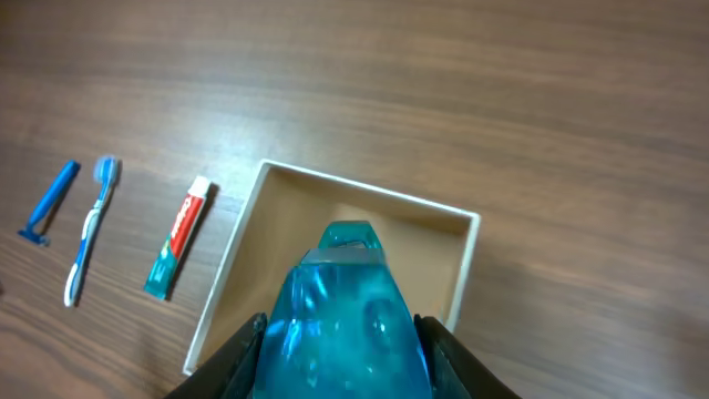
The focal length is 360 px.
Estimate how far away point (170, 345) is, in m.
0.39
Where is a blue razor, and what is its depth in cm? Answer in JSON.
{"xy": [58, 188], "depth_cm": 45.8}
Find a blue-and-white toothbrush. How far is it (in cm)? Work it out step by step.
Position in the image: (106, 170)
Edges: (73, 305), (110, 155)
Size in pixels = sqrt((110 - 73)^2 + (305 - 155)^2) = 154 px
True size ≈ 18.8 cm
Distance = focal length * true size / size in pixels = 360 * 18.8 / 154 = 43.9 cm
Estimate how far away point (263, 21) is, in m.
0.48
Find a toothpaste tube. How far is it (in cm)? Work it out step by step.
Position in the image: (158, 282)
Edges: (153, 294), (203, 177)
Size in pixels = sqrt((203 - 153)^2 + (294 - 177)^2) = 127 px
True size ≈ 14.4 cm
Distance = focal length * true size / size in pixels = 360 * 14.4 / 127 = 40.8 cm
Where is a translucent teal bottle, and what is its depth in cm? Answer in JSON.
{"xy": [340, 347], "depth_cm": 7.8}
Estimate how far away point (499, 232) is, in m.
0.36
